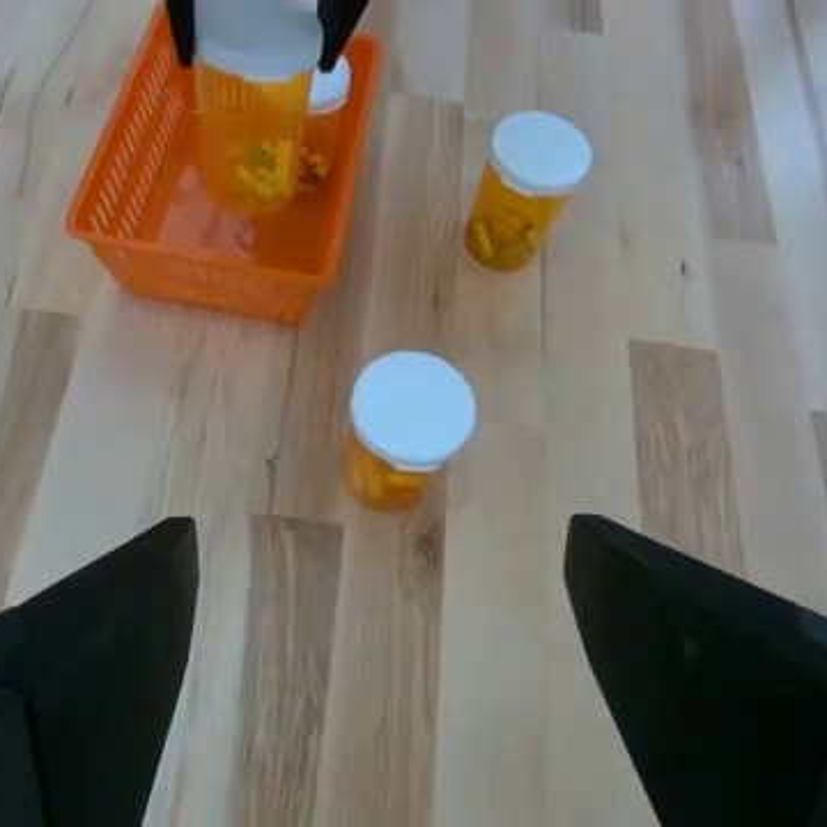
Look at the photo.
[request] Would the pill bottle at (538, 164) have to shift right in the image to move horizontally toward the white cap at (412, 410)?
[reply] no
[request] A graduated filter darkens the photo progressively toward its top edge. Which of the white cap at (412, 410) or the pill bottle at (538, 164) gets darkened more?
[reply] the pill bottle
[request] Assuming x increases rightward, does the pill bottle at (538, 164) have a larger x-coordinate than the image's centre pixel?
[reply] yes
